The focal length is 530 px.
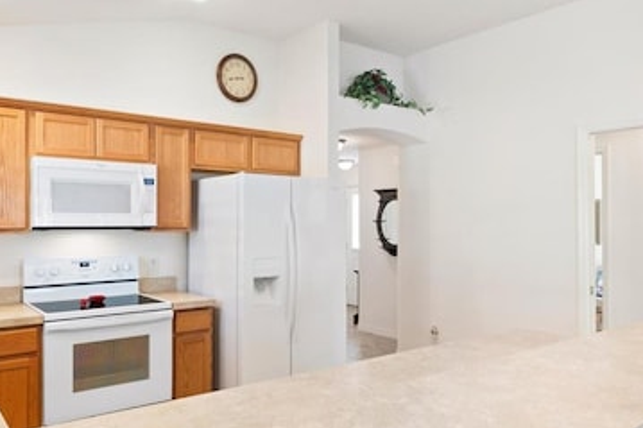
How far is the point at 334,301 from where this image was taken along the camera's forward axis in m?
3.92

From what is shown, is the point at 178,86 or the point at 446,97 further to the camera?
the point at 446,97

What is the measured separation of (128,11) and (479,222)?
3.09 metres

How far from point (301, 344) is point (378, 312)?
11.7 feet

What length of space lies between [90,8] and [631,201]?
4.41 meters

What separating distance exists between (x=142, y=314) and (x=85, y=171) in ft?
3.13

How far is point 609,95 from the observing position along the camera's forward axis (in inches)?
148

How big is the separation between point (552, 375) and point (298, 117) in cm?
344

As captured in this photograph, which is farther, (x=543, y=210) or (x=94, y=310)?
(x=543, y=210)

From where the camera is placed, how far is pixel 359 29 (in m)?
4.34

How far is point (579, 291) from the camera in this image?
3827 mm

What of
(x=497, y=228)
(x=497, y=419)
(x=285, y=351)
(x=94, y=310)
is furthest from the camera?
(x=497, y=228)

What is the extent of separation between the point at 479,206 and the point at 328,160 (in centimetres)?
131

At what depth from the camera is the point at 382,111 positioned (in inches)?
178

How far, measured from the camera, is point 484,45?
4.49 meters

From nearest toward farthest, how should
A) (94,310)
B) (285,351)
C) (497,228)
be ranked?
1. (94,310)
2. (285,351)
3. (497,228)

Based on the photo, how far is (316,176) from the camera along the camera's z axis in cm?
413

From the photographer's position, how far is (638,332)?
5.46 ft

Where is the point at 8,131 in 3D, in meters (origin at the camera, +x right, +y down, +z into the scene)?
(-1.84, -0.48, 2.98)

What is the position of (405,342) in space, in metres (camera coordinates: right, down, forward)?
(0.76, 1.20, 4.99)

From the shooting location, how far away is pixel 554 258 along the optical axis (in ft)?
13.0

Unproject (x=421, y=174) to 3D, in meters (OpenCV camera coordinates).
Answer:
(0.88, -0.35, 4.93)

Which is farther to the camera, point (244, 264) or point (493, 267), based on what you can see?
point (493, 267)
